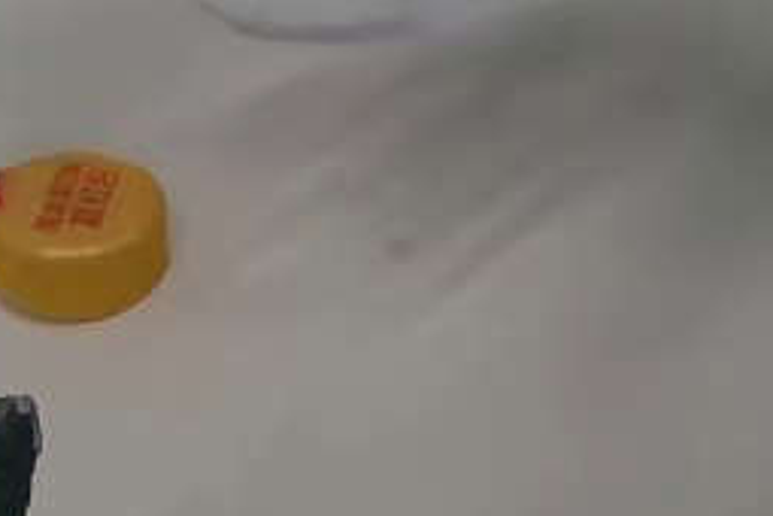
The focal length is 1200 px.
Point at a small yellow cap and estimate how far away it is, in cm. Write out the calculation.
Position in the image: (74, 223)
Edge pixels: (74, 156), (74, 323)
Size in pixels = 323 - 156 = 167 px
Actual size ≈ 2.8 cm
Distance from the camera = focal length * actual size / size in pixels = 1200 * 2.8 / 167 = 20.1 cm
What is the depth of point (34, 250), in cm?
18.3
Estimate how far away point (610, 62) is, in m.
0.24
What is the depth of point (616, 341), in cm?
18.9
